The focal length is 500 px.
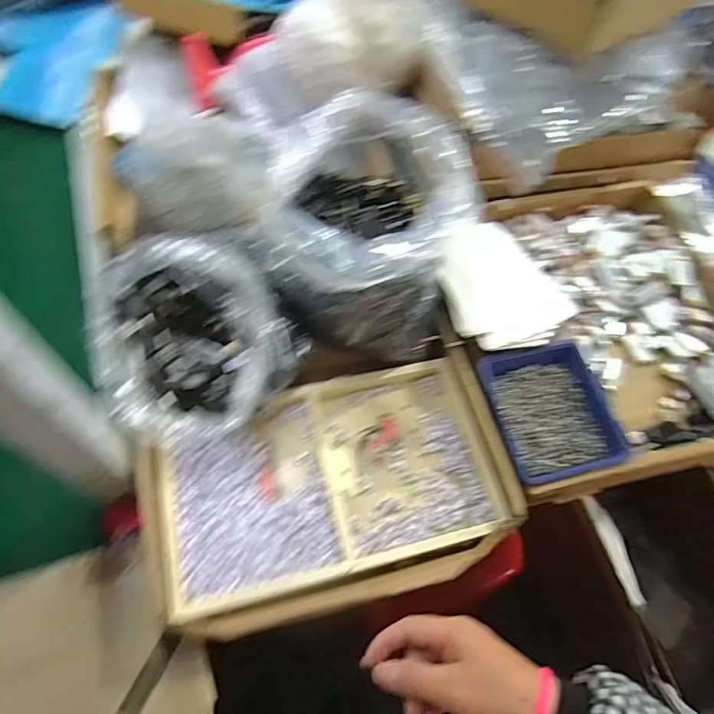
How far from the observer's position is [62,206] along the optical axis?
0.77 m

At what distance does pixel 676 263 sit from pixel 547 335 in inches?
10.03

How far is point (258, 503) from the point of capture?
502 mm

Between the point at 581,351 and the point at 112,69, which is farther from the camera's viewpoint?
the point at 112,69

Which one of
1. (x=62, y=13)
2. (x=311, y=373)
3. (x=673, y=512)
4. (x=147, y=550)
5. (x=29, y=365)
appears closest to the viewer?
(x=29, y=365)

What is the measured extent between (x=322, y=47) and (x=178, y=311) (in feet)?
1.23

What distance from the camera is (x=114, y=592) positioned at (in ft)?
1.53

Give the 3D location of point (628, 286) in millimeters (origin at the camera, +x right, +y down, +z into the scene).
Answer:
(347, -90, 643)

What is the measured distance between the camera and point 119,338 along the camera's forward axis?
515 millimetres

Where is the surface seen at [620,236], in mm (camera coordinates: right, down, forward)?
(344, -158, 656)

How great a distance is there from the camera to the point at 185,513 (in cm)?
48.2

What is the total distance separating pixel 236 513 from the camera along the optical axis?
48.9 centimetres

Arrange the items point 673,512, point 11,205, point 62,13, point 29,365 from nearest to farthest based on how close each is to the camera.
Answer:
point 29,365, point 11,205, point 62,13, point 673,512

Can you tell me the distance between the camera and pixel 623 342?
62.8cm

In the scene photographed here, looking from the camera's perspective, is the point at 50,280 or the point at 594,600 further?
the point at 594,600

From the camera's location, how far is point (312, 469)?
1.704ft

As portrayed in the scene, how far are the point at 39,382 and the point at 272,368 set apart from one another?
0.733ft

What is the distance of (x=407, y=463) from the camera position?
0.54m

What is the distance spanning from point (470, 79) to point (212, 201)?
13.34 inches

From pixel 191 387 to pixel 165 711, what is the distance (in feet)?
0.96

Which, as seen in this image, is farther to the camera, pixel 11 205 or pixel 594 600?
pixel 594 600

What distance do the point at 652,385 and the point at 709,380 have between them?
5.9 centimetres

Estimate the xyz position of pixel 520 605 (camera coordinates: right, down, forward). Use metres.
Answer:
(0.315, 0.479, 0.968)
